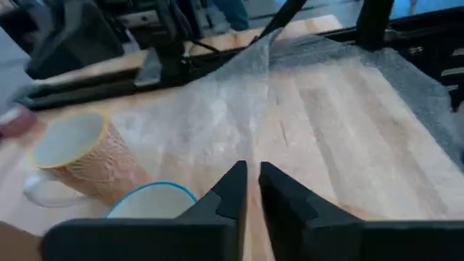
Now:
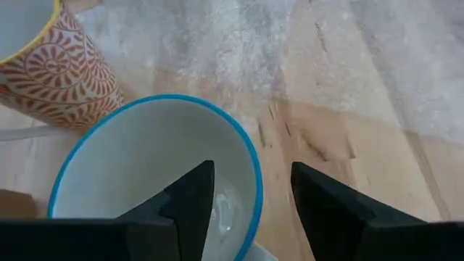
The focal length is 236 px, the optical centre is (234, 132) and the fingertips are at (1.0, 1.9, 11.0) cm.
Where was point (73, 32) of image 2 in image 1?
[113, 139]
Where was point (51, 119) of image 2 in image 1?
[89, 192]
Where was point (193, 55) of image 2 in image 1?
[191, 145]
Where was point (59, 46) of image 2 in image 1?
[104, 147]
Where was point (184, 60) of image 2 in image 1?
[184, 148]
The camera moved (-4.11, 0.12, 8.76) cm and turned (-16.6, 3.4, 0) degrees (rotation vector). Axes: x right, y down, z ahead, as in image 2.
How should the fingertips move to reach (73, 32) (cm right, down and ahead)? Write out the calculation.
Match in image 1: (113, 139)
Lens distortion: small
Corrected for the turn = (113, 139) rotated by (16.6, -3.4, 0) degrees = (90, 68)
Disparity in y = 68 - 32 = 36 px
Pixels from centre = 68 - 132 = -64 px
Depth = (focal length * move down - pixels from centre * move ahead) / disparity = (236 * 0.12 - (-64) * 8.76) / 36 = (28.32 - (-560.64)) / 36 = 588.96 / 36 = 16.4 cm
Right of the camera = (x - centre x) * depth / focal length = (73 - 234) * 16.4 / 236 = -11.2 cm
Down from the camera = (y - centre y) * depth / focal length = (32 - 132) * 16.4 / 236 = -6.9 cm
From the fingertips = (right, down, depth) - fingertips = (-11.2, -6.9, 16.4) - (1.0, 1.9, 11.0) = (-12.2, -8.8, 5.4) cm
Between the fingers? no
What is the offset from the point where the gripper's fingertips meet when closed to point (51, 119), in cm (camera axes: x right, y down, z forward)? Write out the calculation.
Match in image 1: (89, 192)
Lens distortion: small
Corrected for the turn = (89, 192) rotated by (16.6, -3.4, 0) degrees = (74, 123)
Disparity in x = 74 - 51 = 23 px
Pixels from centre = 74 - 234 = -160 px
Depth = (focal length * move right - pixels from centre * move ahead) / disparity = (236 * (-4.11) - (-160) * 8.76) / 23 = (-969.96 - (-1401.6)) / 23 = 431.64 / 23 = 18.8 cm
Right of the camera: about -14.8 cm
Down from the camera: about -1.1 cm
From the fingertips = (right, down, depth) - fingertips = (-14.8, -1.1, 18.8) - (1.0, 1.9, 11.0) = (-15.8, -3.0, 7.8) cm
Between the fingers? no
